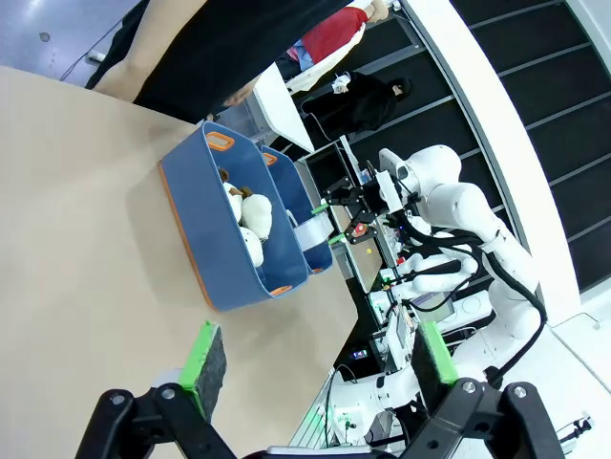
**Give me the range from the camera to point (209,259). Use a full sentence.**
The distance between the lens and point (209,259) is 0.466m.

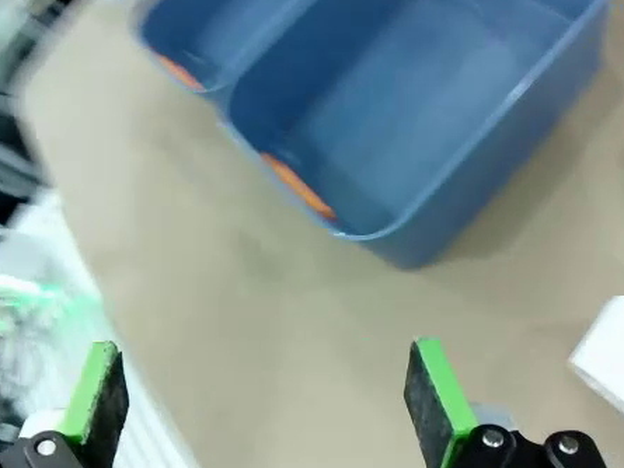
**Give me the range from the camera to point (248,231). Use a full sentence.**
The distance between the lens and point (248,231) is 0.462m.

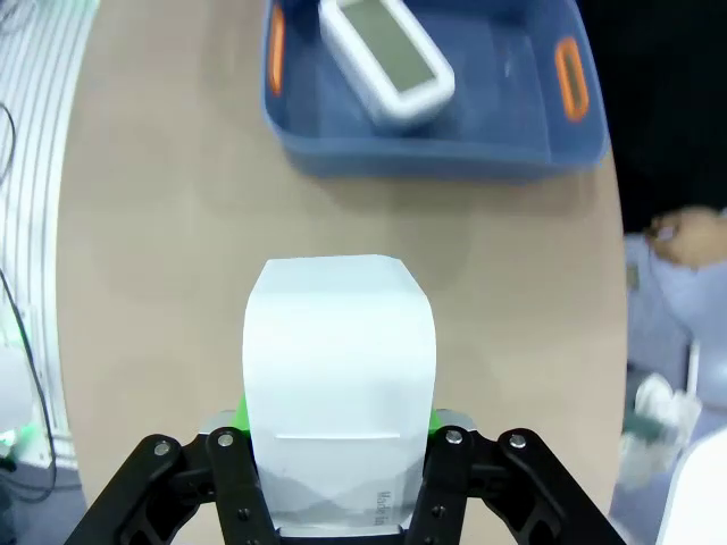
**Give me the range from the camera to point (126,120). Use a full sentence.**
The distance between the lens and point (126,120) is 0.343m.

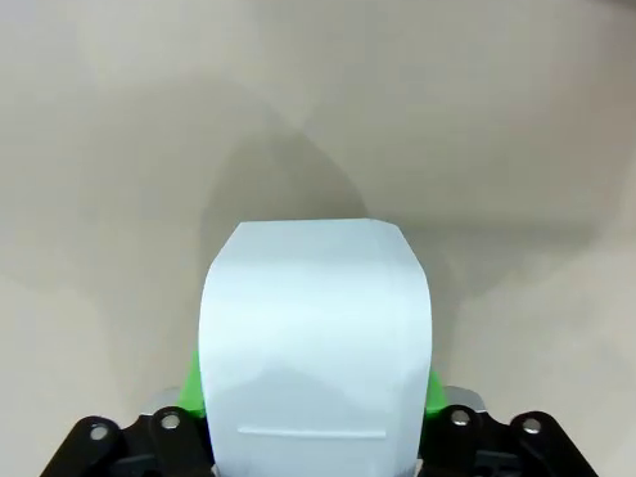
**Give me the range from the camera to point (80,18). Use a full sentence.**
The distance between the lens and point (80,18) is 0.127m.

